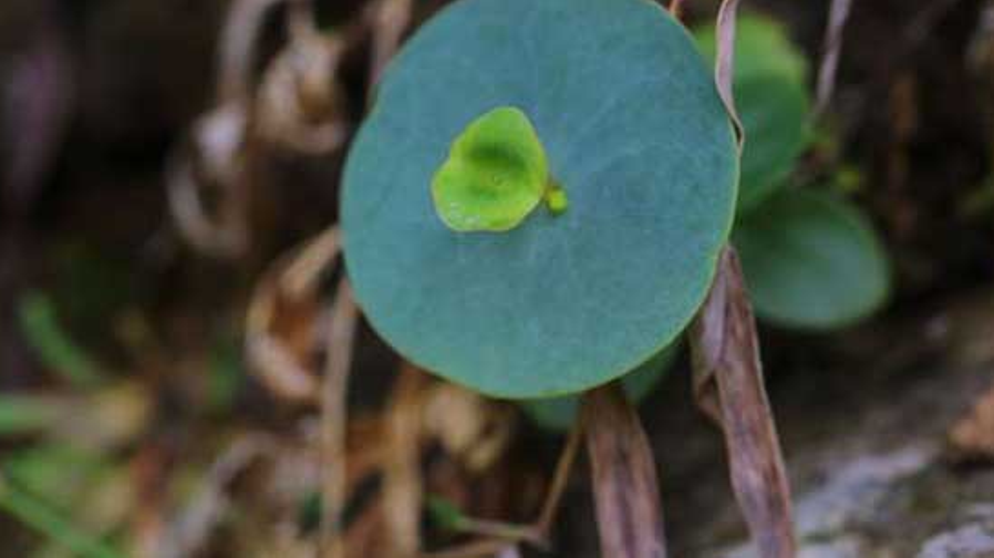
### Of the small green sprout and the curled dry leaf @ (292, 321), which is a longer way from the camera?
curled dry leaf

### Determine whether the curled dry leaf @ (292, 321) is narrower than 3 centimetres.
Yes.

### The small green sprout — how wide is it in reality, in centimeters? Leave out the unit.
1.3

### Could you tell me how far apart the blurred green leaf @ (765, 104) and the small green sprout @ (495, 175) really are, in centimeters? Leave out the unit.
5.2

